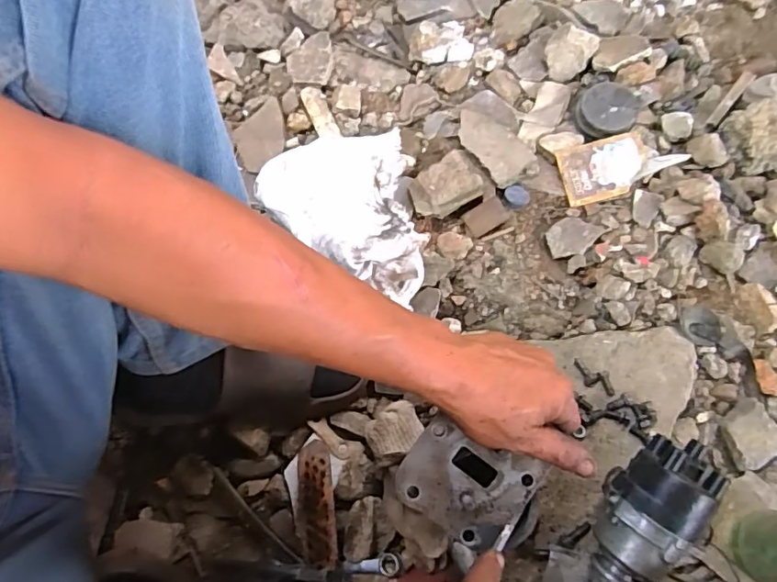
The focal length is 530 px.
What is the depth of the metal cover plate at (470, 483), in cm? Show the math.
Edges: (411, 448), (529, 507)
Physical size ≈ 9.8 cm
Size in the image = √((529 - 411)² + (507 - 448)²) = 132 px
Distance = focal length × physical size / size in the image = 530 × 9.8 / 132 = 39.3 cm
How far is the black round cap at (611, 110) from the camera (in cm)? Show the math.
Edges: (572, 109), (640, 109)
Physical size ≈ 8.3 cm
Size in the image = 640 - 572 = 68 px
Distance = focal length × physical size / size in the image = 530 × 8.3 / 68 = 64.7 cm
